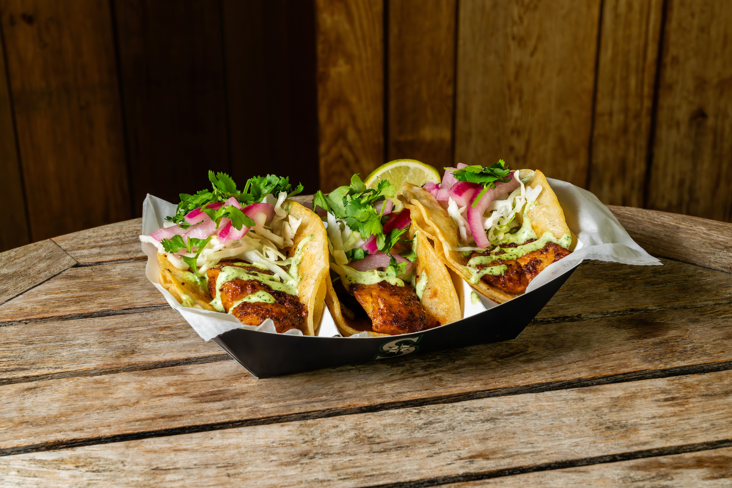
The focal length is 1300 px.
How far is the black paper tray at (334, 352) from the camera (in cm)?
71.9
